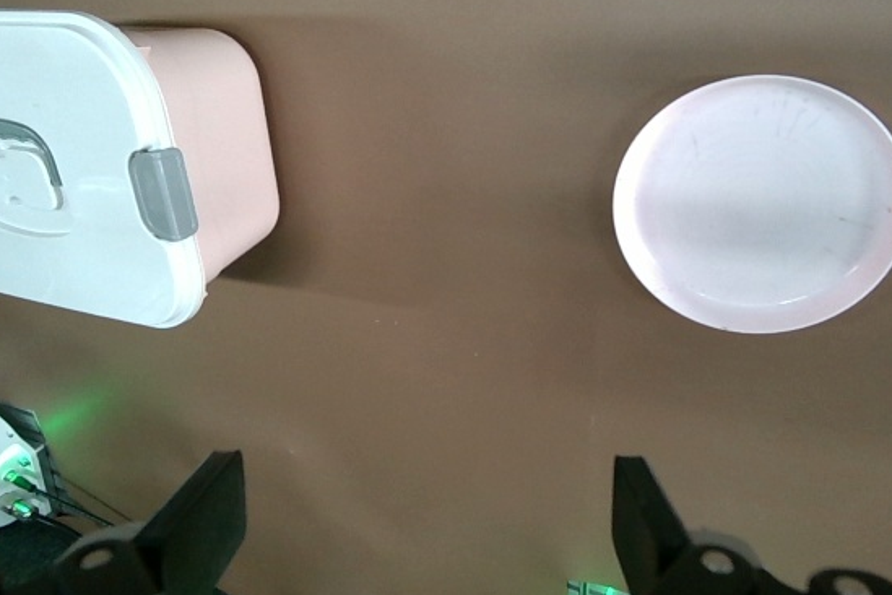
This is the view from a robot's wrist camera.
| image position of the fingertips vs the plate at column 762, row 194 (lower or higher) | lower |
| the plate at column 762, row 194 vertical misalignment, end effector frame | up 0.06 metres |
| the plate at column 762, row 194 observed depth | 0.43 metres |
